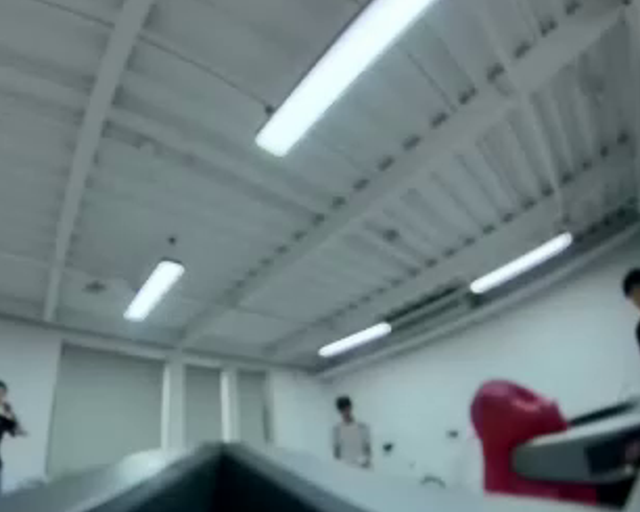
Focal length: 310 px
What is the direct line distance between the point at (494, 366) and the point at (34, 178)?
1. 11.0 ft 2. 18.2 ft
2.
Check if the point at (86, 151) is closer to camera than the point at (463, 429).
1. Yes 2. No
1.
Along the viewing direction, how far away is the point at (291, 203)?
1. 20.5 ft 2. 13.0 ft 3. 5.2 ft 4. 8.2 ft
4.
Check which of the point at (494, 366) and the point at (34, 178) is farther from the camera.
1. the point at (494, 366) 2. the point at (34, 178)
1.
depth of the point at (210, 433)
1. 12.8 ft 2. 24.9 ft
1.
